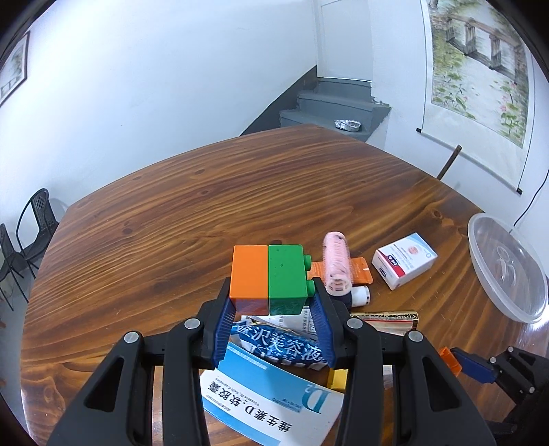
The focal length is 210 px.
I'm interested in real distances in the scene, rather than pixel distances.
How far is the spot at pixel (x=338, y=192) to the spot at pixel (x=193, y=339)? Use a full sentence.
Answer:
Going straight from the spot at pixel (x=338, y=192) to the spot at pixel (x=193, y=339) covers 33.9 cm.
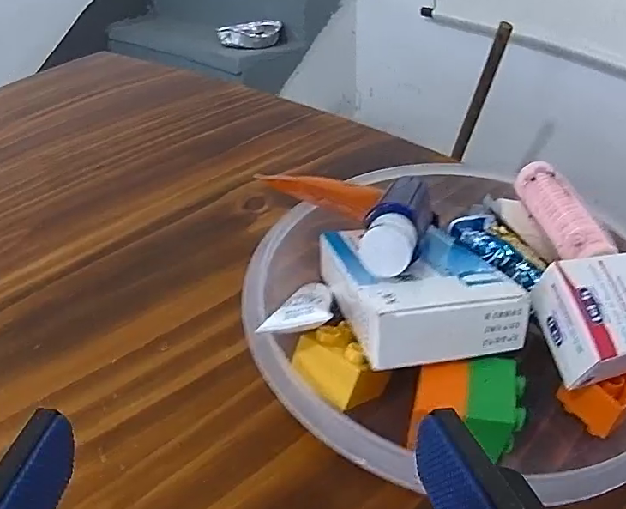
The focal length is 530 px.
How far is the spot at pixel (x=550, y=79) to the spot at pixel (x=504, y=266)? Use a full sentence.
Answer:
Going straight from the spot at pixel (x=550, y=79) to the spot at pixel (x=504, y=266) covers 107.2 cm.
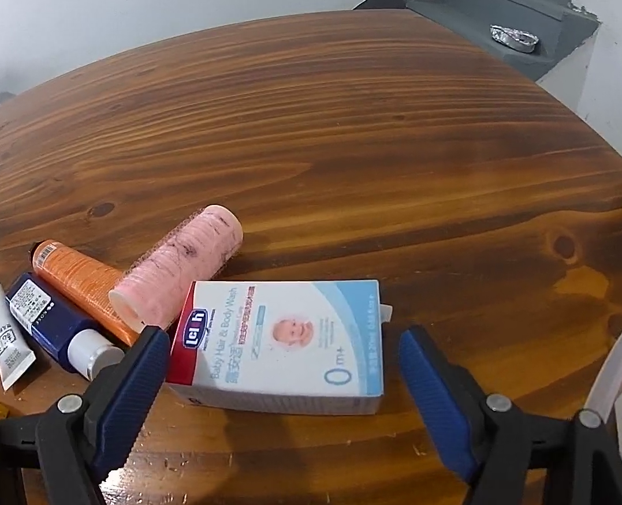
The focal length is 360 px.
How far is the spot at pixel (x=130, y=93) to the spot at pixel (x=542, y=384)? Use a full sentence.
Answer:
Going straight from the spot at pixel (x=130, y=93) to the spot at pixel (x=542, y=384) covers 47.8 cm.
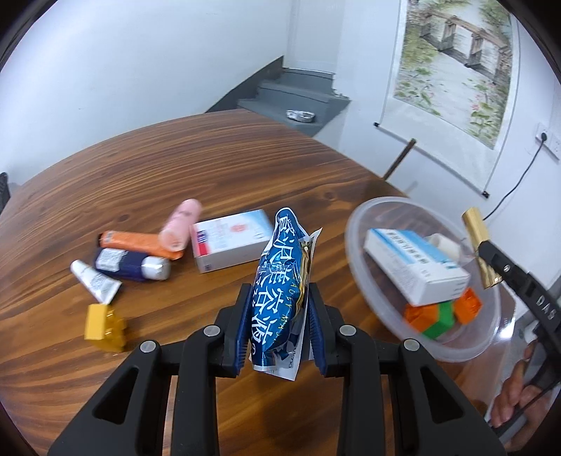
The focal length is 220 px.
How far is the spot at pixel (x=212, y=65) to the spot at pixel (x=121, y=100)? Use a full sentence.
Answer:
Going straight from the spot at pixel (x=212, y=65) to the spot at pixel (x=121, y=100) covers 79.5 cm.
